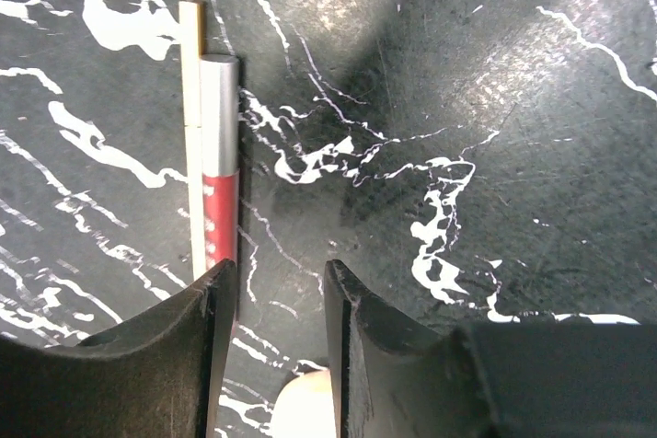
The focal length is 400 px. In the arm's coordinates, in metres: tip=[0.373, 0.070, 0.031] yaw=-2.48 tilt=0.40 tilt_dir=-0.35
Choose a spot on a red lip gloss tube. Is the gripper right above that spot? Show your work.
Red lip gloss tube: pixel (218, 64)
Going straight down, the gripper lands at: (290, 237)
Offset right in the image ≈ -0.021 m
Offset up in the image ≈ 0.069 m
Image right, in the arm's axes = (cos(yaw), sin(yaw)) = (cos(-2.48), sin(-2.48)) = (-0.789, -0.614)
Image up, in the arm's axes = (-sin(yaw), cos(yaw)) = (0.614, -0.789)
Move = offset right * image right + offset up * image up = -0.021 * (-0.789, -0.614) + 0.069 * (0.614, -0.789) = (0.059, -0.042) m
Goal = tip + move = (0.373, 0.070) + (0.059, -0.042) = (0.432, 0.028) m
Distance to move = sqrt(0.059^2 + (-0.042)^2) = 0.072 m
Lined up (within 0.02 m)? 0.072 >= 0.02, so no
